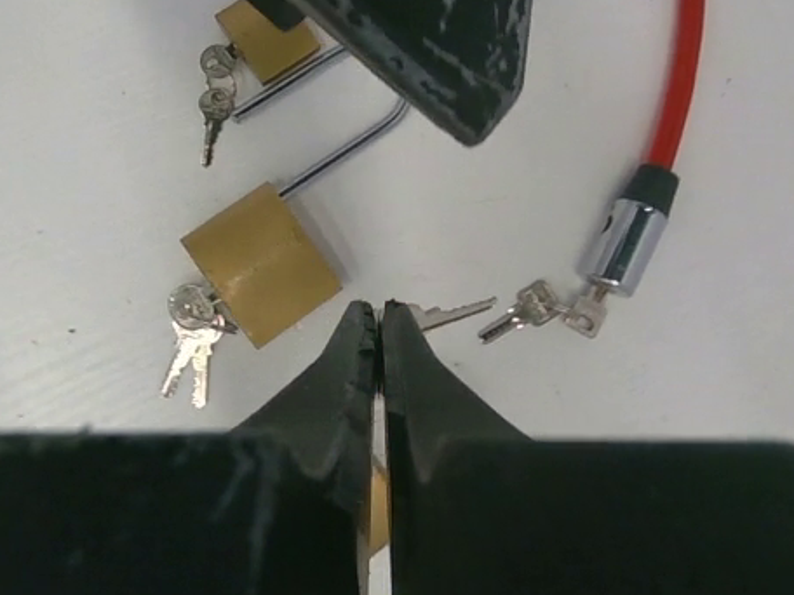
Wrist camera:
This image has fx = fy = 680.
<question>To move the padlock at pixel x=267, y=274 to the centre of the picture, should it be slid right or left?</question>
<answer>right</answer>
<question>Would the test x > width / 2 evaluate to true for the padlock?</question>
<answer>no</answer>
<question>If someone blew on the silver cylinder at pixel x=619, y=258 from the side facing the middle of the photo, which way would it drift in the image, left or right?</question>
<answer>right</answer>
